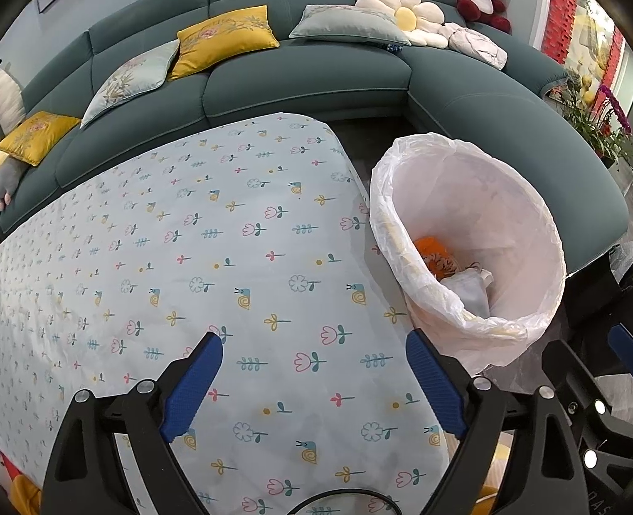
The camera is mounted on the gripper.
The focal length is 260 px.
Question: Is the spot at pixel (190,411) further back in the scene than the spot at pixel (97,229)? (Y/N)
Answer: N

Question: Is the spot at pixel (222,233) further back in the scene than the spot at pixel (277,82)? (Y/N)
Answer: N

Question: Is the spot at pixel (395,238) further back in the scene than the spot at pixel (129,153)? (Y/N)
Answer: N

